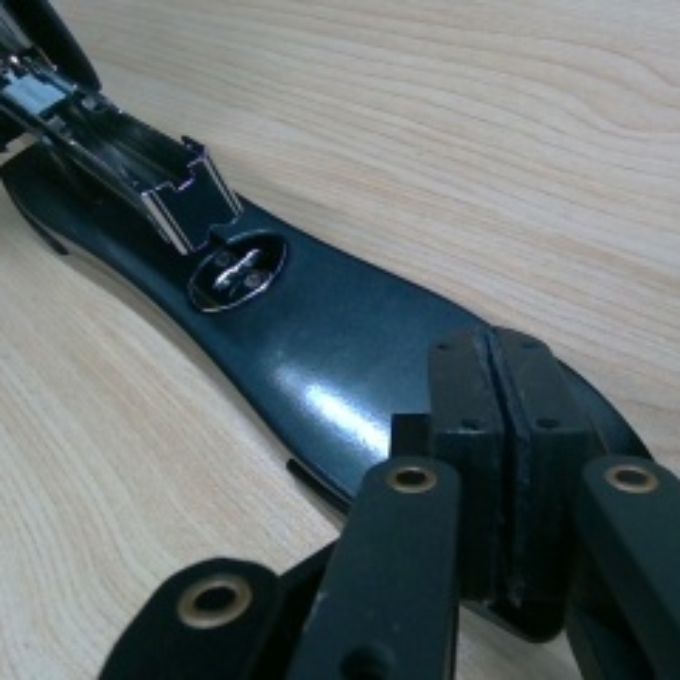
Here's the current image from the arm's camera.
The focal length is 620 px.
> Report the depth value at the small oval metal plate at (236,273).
15.3cm
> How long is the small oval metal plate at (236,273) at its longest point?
2.7cm
